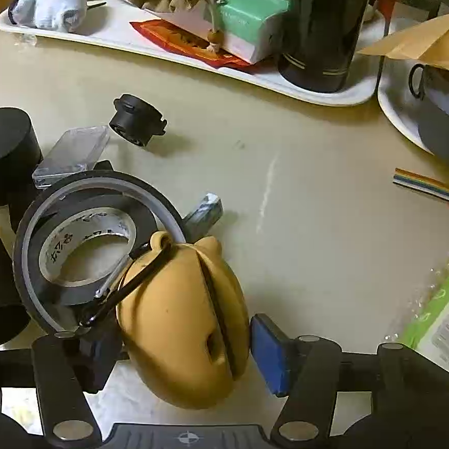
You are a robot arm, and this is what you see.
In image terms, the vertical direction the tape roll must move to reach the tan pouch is down.
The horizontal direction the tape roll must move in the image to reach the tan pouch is right.
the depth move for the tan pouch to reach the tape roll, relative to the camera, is farther
